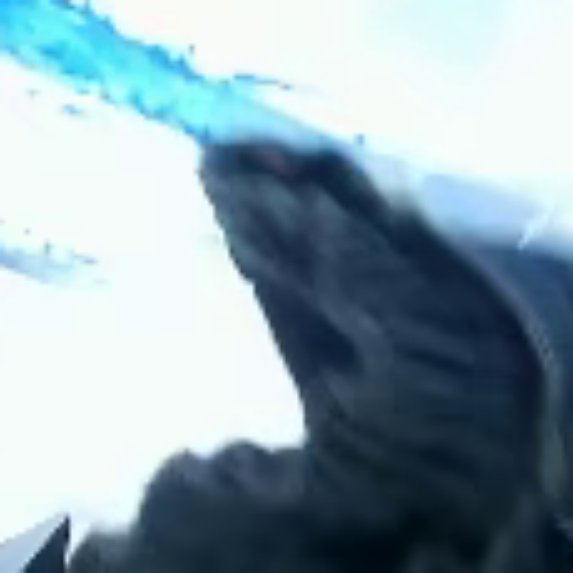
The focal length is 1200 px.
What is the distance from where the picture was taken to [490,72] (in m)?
0.295

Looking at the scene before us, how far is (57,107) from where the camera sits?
10.37 inches

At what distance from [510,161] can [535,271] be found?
33mm

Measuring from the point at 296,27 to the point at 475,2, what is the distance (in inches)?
1.77

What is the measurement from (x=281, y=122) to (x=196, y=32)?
0.029 meters

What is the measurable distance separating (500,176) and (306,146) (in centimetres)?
5.4

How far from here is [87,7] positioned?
0.258 meters

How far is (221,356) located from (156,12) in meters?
0.087

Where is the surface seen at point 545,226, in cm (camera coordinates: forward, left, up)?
(31.7, -6.8, 1.6)

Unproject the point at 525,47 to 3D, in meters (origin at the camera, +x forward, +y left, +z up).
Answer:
(0.296, -0.058, 0.058)

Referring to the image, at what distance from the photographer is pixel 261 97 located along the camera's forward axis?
278mm

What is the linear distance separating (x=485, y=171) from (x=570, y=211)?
30 mm

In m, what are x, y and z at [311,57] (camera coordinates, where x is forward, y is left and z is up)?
(0.278, -0.006, 0.053)

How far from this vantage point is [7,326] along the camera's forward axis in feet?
0.916

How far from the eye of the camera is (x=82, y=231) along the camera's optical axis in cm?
27.6

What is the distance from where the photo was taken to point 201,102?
0.899ft

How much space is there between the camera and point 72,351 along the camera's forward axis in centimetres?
28.7

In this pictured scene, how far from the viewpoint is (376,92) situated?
286mm
